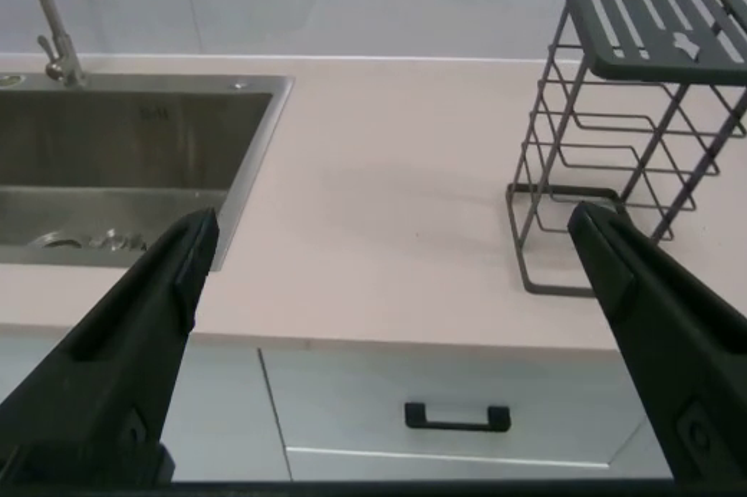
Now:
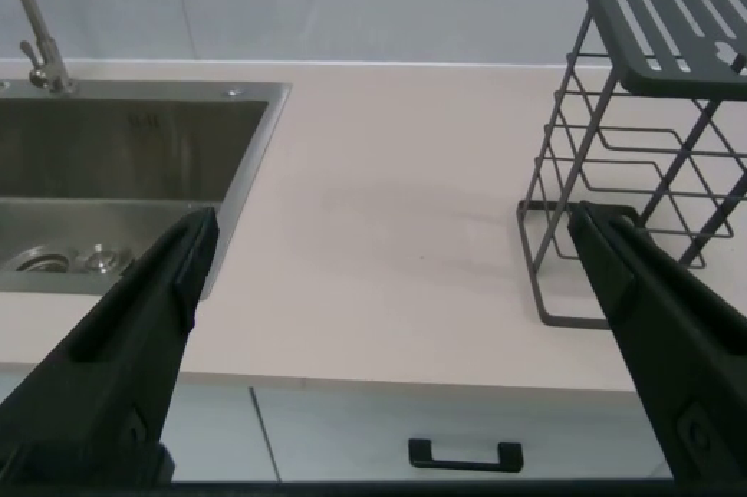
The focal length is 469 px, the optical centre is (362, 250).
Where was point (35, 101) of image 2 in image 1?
[49, 94]
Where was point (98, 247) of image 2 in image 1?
[110, 233]
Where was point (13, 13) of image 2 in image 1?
[27, 10]
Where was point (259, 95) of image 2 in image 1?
[264, 87]
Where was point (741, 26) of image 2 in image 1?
[698, 19]
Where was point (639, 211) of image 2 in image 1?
[619, 193]
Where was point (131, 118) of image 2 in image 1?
[141, 110]
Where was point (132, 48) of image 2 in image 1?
[141, 43]
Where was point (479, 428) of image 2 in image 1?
[469, 390]
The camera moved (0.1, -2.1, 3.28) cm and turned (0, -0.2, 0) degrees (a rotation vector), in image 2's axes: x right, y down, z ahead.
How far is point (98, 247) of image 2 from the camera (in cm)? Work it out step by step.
In image 1: (110, 233)
Lens distortion: small
Corrected for the turn = (110, 233) rotated by (0, 0.2, 0) degrees = (112, 233)
Parallax in x = 112 - 98 = 14 px
Pixels from centre = 112 - 362 = -250 px
Depth = (focal length * move right - pixels from centre * move ahead) / parallax = (469 * 0.1 - (-250) * 3.28) / 14 = (46.9 - (-820)) / 14 = 866.9 / 14 = 61.9 cm
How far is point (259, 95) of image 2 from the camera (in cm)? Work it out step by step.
In image 1: (264, 87)
Lens distortion: small
Corrected for the turn = (264, 87) rotated by (0, 0.2, 0) degrees = (266, 87)
Parallax in y = 87 - 95 = -8 px, too small to triangulate
Estimated depth ≈ 62.0 cm
